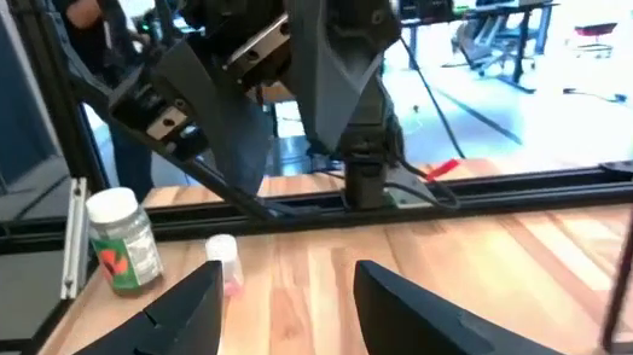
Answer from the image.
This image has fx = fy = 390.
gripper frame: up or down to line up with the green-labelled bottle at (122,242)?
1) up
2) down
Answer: 2
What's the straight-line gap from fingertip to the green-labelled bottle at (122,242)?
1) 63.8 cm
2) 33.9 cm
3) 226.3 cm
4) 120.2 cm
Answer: 2
